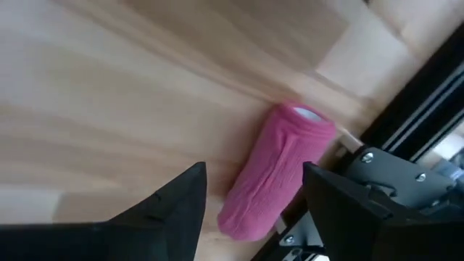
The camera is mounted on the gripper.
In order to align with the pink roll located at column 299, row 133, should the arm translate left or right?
The answer is right.

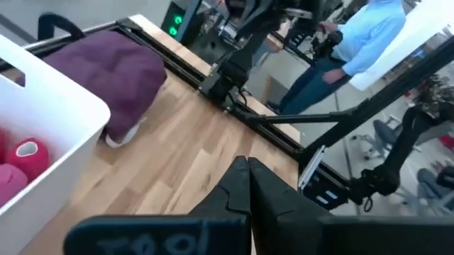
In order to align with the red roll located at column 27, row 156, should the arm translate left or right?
The answer is left.

